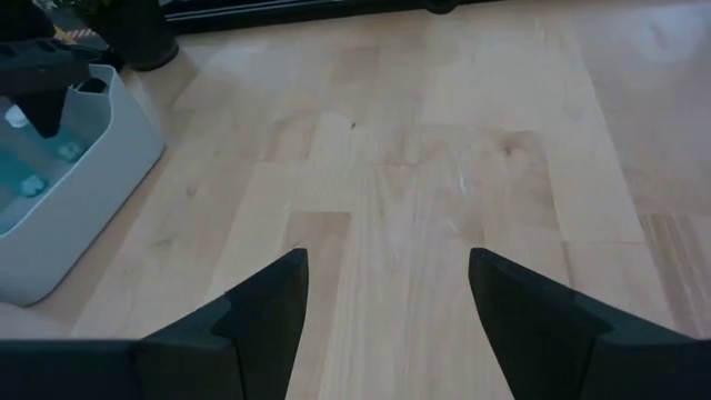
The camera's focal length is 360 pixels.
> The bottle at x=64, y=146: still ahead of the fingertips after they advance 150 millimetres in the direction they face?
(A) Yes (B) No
A
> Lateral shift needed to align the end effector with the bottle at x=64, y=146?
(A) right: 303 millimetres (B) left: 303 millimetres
B
